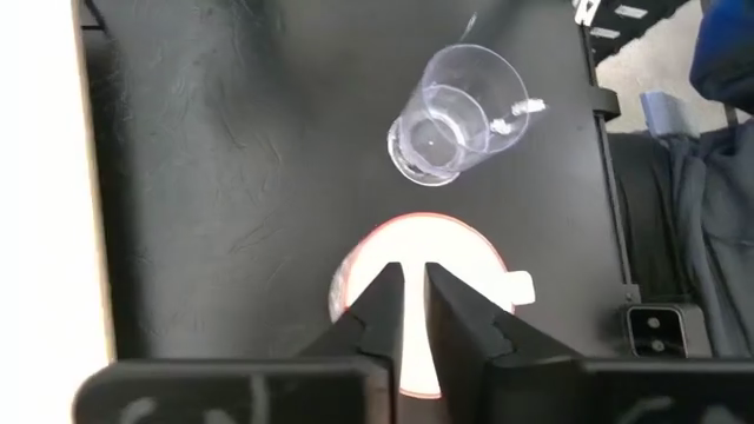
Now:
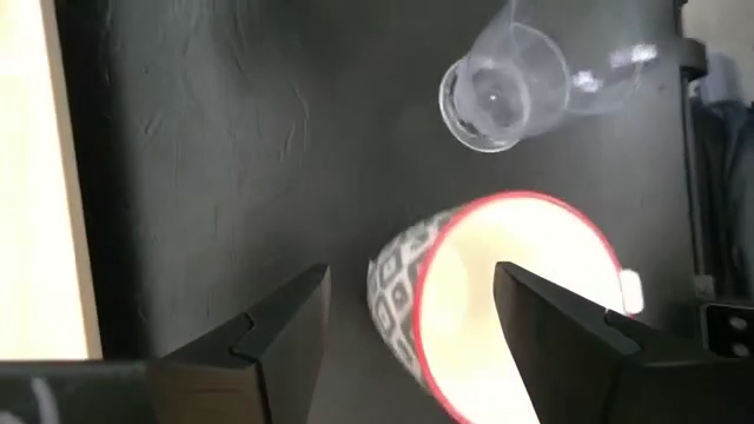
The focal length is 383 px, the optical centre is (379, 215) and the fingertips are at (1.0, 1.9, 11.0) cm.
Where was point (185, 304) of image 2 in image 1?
[182, 318]
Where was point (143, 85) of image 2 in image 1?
[150, 146]
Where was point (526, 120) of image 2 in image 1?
[459, 159]
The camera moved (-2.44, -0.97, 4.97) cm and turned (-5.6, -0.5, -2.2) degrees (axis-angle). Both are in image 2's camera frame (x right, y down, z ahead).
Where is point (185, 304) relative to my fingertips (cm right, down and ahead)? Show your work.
Same point in image 1: (182, 318)
Lens distortion: small
Without the rotation = (182, 318) rotated by (5.6, 0.5, 2.2) degrees = (187, 271)
Parallax in y = 271 − 304 = -33 px
Pixels from centre = 271 − 215 = 56 px
Depth = (focal length × move down − pixels from centre × move ahead) ÷ parallax = (383 × (-0.97) − 56 × 4.97) ÷ (-33) = (-371.51 − 278.32) ÷ (-33) = -649.83 ÷ (-33) = 19.7 cm
Right of the camera = (x − centre x) × depth ÷ focal length = (185 − 379) × 19.7 ÷ 383 = -10.0 cm
Down from the camera = (y − centre y) × depth ÷ focal length = (304 − 215) × 19.7 ÷ 383 = 4.6 cm
Offset = (right, down, depth) − fingertips = (-10.0, 4.6, 19.7) − (1.0, 1.9, 11.0) = (-11.0, 2.7, 8.7) cm
Between the fingers? no
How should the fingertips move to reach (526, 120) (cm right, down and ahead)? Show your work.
Same point in image 1: (459, 159)
Lens distortion: small
Without the rotation = (459, 159) rotated by (5.6, 0.5, 2.2) degrees = (467, 123)
Parallax in x = 467 − 526 = -59 px
Pixels from centre = 467 − 379 = 88 px
Depth = (focal length × move right − pixels from centre × move ahead) ÷ parallax = (383 × (-2.44) − 88 × 4.97) ÷ (-59) = (-934.52 − 437.36) ÷ (-59) = -1371.88 ÷ (-59) = 23.3 cm
Right of the camera = (x − centre x) × depth ÷ focal length = (526 − 379) × 23.3 ÷ 383 = 8.9 cm
Down from the camera = (y − centre y) × depth ÷ focal length = (120 − 215) × 23.3 ÷ 383 = -5.8 cm
Offset = (right, down, depth) − fingertips = (8.9, -5.8, 23.3) − (1.0, 1.9, 11.0) = (7.9, -7.7, 12.3) cm
Between the fingers? no
